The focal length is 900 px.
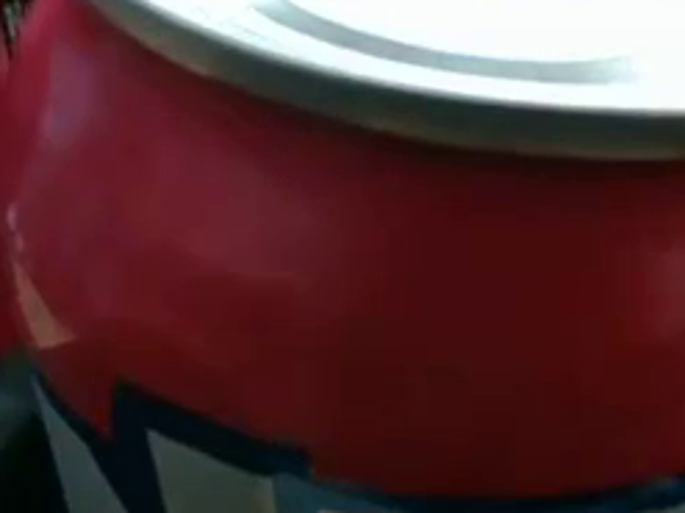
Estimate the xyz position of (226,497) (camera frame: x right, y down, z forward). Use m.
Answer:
(-0.007, 0.015, 0.059)

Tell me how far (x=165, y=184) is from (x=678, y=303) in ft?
0.099

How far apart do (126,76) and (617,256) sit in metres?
0.031

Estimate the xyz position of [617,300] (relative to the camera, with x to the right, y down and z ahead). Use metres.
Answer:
(0.015, 0.002, 0.050)

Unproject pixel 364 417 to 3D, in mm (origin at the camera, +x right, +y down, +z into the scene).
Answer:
(1, 9, 53)

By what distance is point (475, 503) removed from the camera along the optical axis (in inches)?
2.15

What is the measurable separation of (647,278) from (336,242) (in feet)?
0.057

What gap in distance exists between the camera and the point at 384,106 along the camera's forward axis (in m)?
0.047

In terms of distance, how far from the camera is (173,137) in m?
0.053

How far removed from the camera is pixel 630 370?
0.169 ft

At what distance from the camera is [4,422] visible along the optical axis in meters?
0.073

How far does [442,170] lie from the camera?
49 millimetres

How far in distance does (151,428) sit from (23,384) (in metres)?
0.026

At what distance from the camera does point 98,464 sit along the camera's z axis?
6.5cm

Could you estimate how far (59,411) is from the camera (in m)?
0.066

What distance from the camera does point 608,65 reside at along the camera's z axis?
0.172 ft
